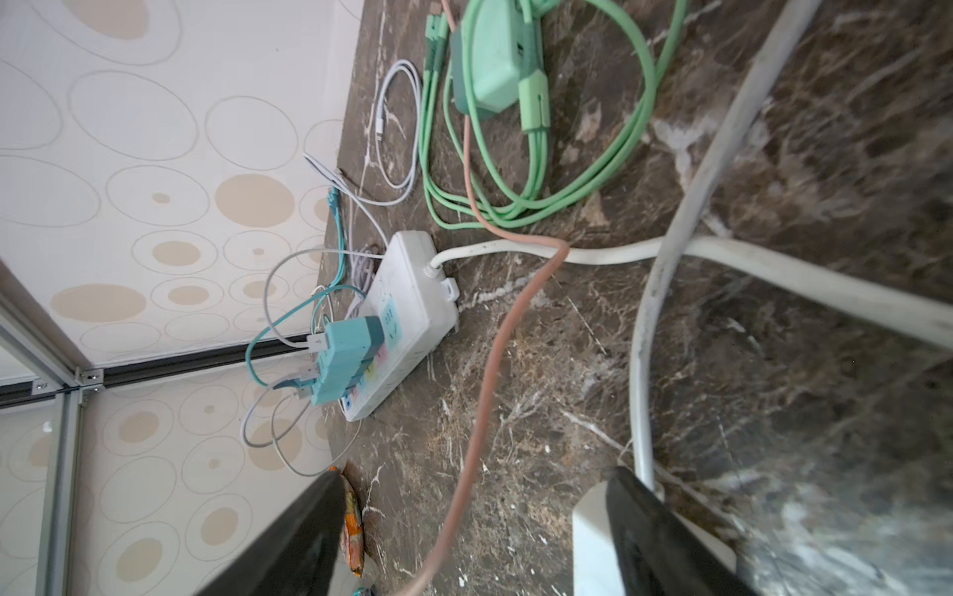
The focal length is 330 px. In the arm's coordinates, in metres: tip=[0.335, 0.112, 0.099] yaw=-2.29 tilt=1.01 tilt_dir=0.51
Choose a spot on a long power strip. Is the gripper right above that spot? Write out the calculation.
Long power strip: at (412, 299)
Where the gripper would land: (640, 399)
Gap right in the picture ≈ -0.157 m
Gap up in the picture ≈ 0.020 m
Picture right, in the arm's axes = (cos(yaw), sin(yaw)) = (cos(-2.29), sin(-2.29)) = (-0.659, -0.752)
Picture up, in the arm's axes = (-sin(yaw), cos(yaw)) = (0.752, -0.659)
Move = gap right × picture right + gap up × picture up = -0.157 × (-0.659, -0.752) + 0.020 × (0.752, -0.659) = (0.119, 0.105) m
New position = tip + move = (0.335, 0.112) + (0.119, 0.105) = (0.454, 0.217) m
Length of the move = √(0.119² + 0.105²) = 0.159 m
Lined up (within 0.02 m)? 0.159 ≥ 0.02, so no
